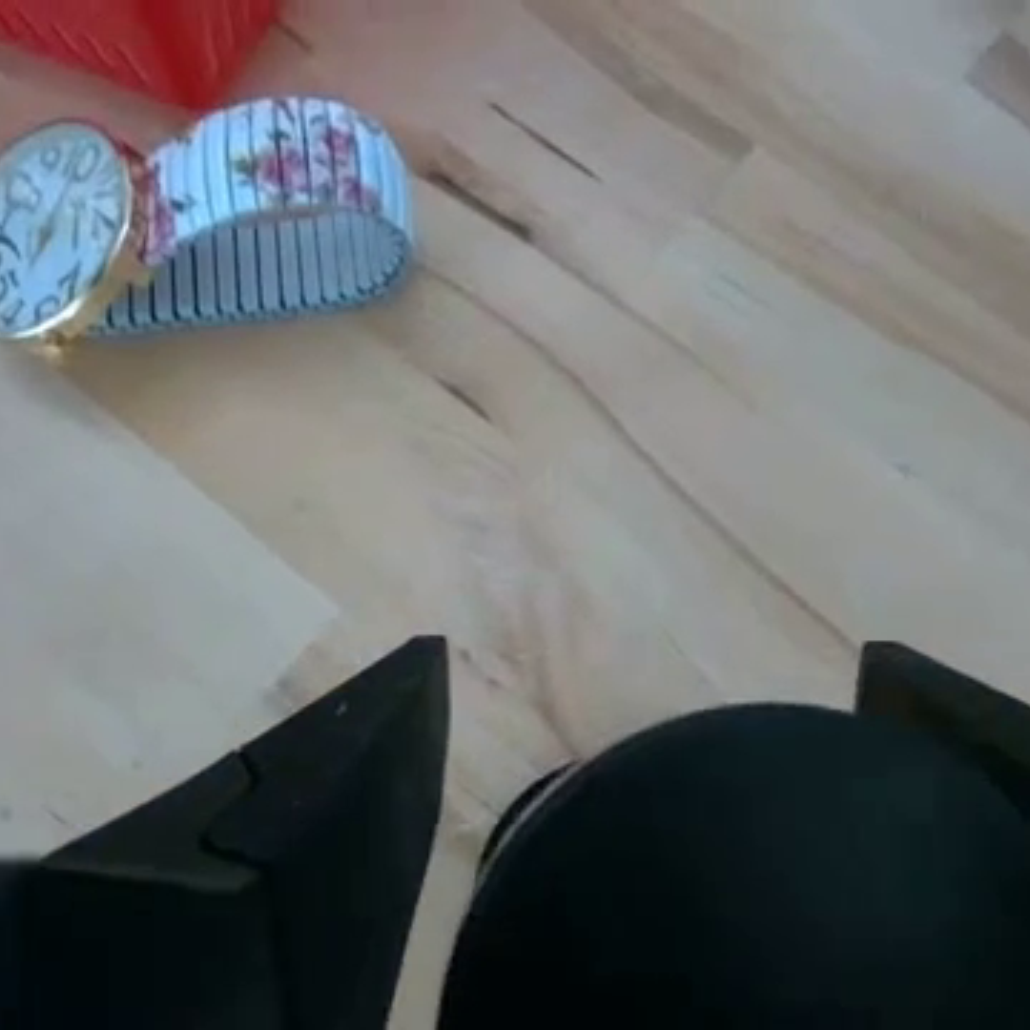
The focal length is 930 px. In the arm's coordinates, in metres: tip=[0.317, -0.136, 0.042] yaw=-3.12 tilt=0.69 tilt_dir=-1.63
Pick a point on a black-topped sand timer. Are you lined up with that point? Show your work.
Black-topped sand timer: pixel (765, 856)
Going straight down, the gripper lands at: (605, 727)
Gap right in the image ≈ 0.001 m
Gap up in the image ≈ -0.019 m
Image right, in the arm's axes = (cos(yaw), sin(yaw)) = (cos(-3.12), sin(-3.12)) = (-1.000, -0.022)
Image up, in the arm's axes = (-sin(yaw), cos(yaw)) = (0.022, -1.000)
Move = gap right · image right + gap up · image up = 0.001 · (-1.000, -0.022) + (-0.019) · (0.022, -1.000) = (-0.001, 0.019) m
New position = tip + move = (0.317, -0.136) + (-0.001, 0.019) = (0.316, -0.117) m
Distance to move = √((-0.001)² + 0.019²) = 0.019 m
Lined up (within 0.02 m)? 0.019 < 0.02, so yes
